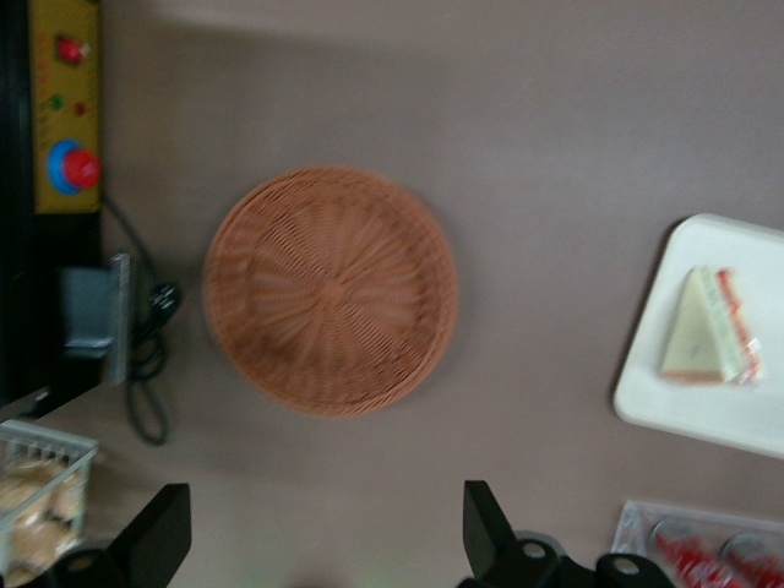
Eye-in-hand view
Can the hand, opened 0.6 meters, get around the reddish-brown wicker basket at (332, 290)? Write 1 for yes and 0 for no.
1
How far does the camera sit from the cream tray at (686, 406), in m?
0.602 meters.
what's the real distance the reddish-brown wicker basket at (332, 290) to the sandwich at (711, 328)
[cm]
43.7 centimeters.
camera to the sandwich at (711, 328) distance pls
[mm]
531 millimeters.
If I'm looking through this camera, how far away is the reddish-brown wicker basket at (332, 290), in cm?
58.1 centimeters.
